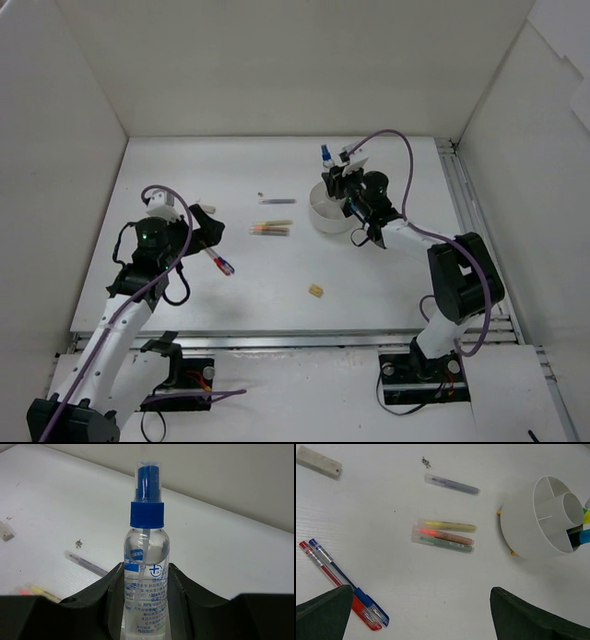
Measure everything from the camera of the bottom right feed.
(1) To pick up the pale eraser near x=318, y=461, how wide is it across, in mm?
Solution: 24 mm.
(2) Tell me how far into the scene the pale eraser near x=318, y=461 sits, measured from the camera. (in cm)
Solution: 30 cm.
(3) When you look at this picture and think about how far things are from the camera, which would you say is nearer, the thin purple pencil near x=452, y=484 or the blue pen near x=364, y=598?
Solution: The blue pen.
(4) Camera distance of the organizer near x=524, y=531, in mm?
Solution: 397 mm.
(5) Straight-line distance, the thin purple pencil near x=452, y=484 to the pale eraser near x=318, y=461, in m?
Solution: 0.22 m.
